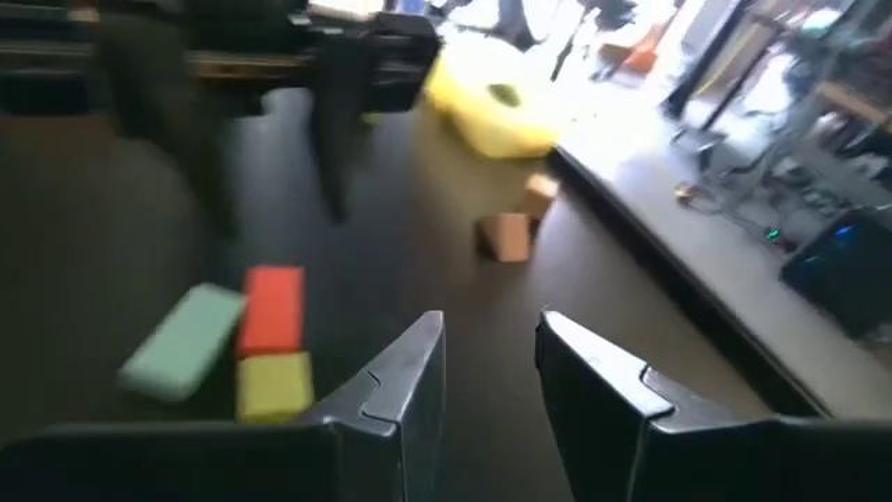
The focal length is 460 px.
Prompt: Pushing a blind up over this picture from the bottom, which disappears first: the red block seen at (272, 307) or the yellow block seen at (275, 384)? Answer in JSON.
Response: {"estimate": "the yellow block"}

Prompt: Between the yellow block seen at (275, 384) and the image centre, which has the smaller pixel x-coordinate, the centre or the object? Answer in JSON.
Response: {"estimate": "the object"}

